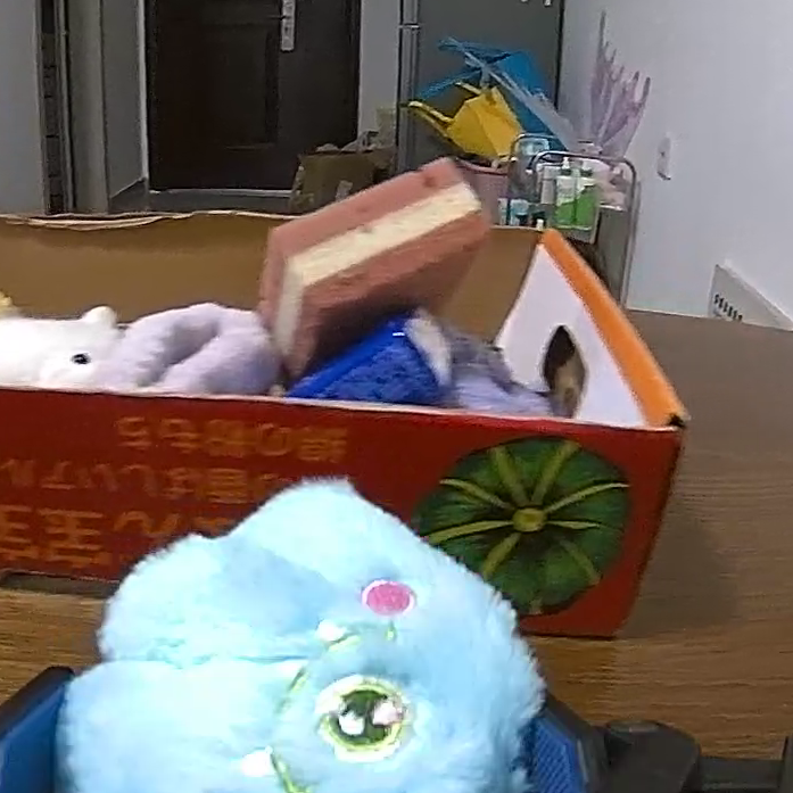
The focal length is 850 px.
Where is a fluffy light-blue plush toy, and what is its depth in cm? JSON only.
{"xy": [296, 720], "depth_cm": 10.8}
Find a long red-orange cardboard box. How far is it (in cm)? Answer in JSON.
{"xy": [171, 481], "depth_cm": 22.2}
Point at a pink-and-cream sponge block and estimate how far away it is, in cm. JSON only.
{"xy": [376, 259], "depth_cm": 25.7}
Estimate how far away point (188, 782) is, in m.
0.10
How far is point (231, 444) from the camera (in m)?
0.21
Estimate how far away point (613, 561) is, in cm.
21.8
